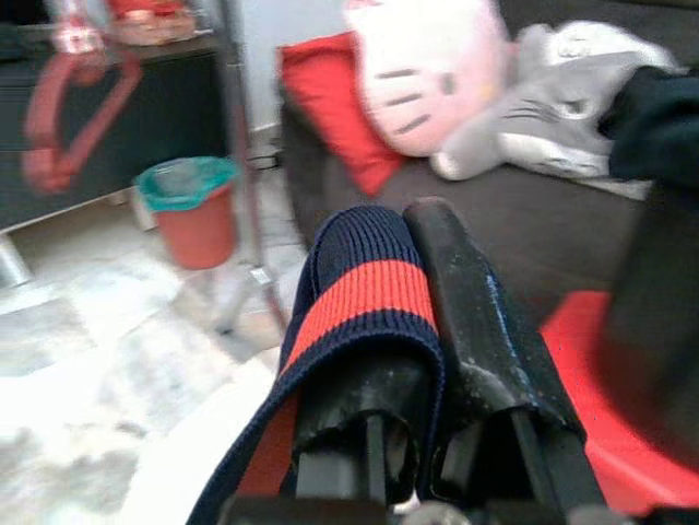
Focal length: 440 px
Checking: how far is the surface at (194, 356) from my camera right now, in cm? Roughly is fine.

106cm

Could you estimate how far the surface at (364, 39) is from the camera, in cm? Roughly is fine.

84cm

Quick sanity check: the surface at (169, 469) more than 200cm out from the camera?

no

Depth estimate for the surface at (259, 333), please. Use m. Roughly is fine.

1.12m

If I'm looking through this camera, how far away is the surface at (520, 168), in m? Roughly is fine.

0.87m

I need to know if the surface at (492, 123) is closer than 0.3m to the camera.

no

